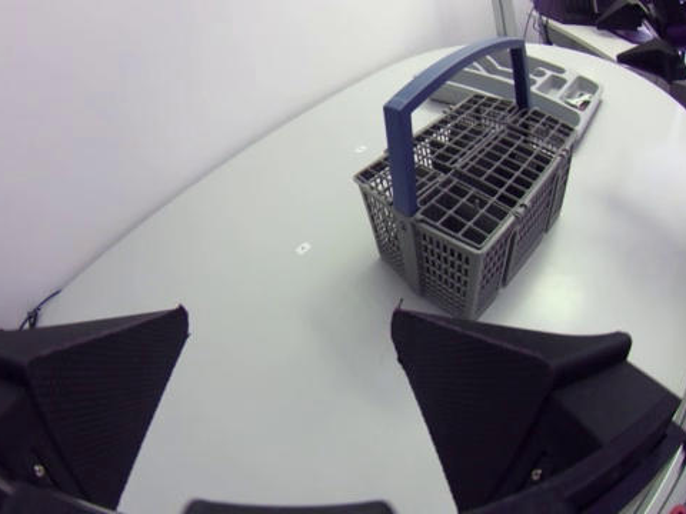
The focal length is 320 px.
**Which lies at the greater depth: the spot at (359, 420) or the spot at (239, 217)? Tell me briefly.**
Looks like the spot at (239, 217).

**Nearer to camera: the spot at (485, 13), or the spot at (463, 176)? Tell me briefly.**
Closer: the spot at (463, 176)

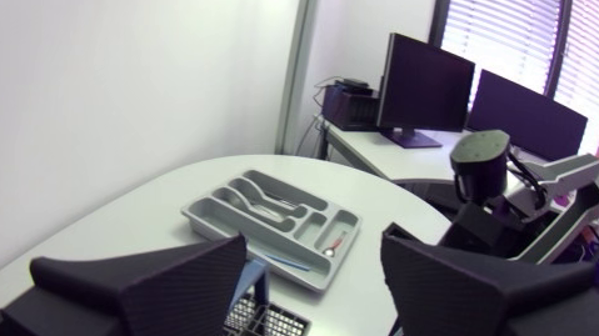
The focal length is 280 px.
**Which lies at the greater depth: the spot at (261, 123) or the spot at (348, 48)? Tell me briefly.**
Looks like the spot at (348, 48).

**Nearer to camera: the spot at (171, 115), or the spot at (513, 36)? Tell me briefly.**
Closer: the spot at (171, 115)

